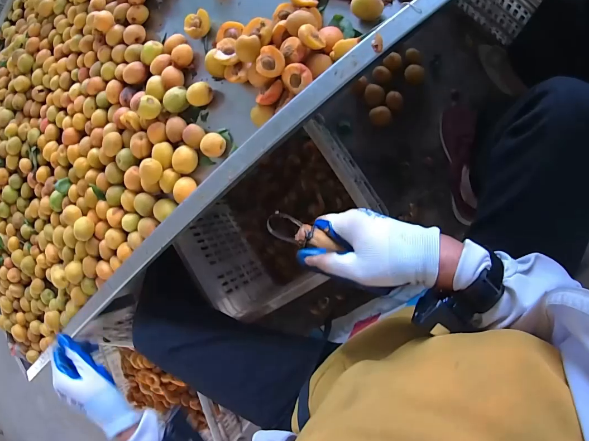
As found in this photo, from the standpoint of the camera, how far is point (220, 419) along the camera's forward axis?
2.409ft

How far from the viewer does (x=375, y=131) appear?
768mm

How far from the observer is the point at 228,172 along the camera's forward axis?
40.1 centimetres

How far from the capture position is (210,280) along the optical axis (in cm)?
67.0

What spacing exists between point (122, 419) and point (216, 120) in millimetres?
414

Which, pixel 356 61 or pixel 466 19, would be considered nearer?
pixel 356 61

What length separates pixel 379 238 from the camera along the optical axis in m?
0.308

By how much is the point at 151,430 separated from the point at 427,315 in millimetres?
330

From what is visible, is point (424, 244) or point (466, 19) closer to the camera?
point (424, 244)

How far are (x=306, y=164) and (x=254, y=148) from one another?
394 mm

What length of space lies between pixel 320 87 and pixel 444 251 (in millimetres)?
216

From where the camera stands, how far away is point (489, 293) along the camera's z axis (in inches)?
11.01

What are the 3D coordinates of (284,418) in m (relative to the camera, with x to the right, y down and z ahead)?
(-0.011, 0.311, 0.475)

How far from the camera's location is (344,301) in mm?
866

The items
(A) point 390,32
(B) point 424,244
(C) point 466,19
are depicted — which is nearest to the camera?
(B) point 424,244

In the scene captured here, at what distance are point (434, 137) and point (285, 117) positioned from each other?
1.609 ft

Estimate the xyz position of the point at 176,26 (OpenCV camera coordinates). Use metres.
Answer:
(-0.188, -0.321, 0.473)

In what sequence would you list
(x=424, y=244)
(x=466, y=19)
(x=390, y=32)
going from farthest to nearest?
(x=466, y=19) → (x=390, y=32) → (x=424, y=244)

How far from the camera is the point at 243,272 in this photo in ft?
2.564

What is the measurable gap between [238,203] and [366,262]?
60.7cm

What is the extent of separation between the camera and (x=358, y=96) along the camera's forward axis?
74.4 centimetres

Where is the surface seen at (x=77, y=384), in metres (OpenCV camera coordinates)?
(-0.243, 0.190, 0.300)
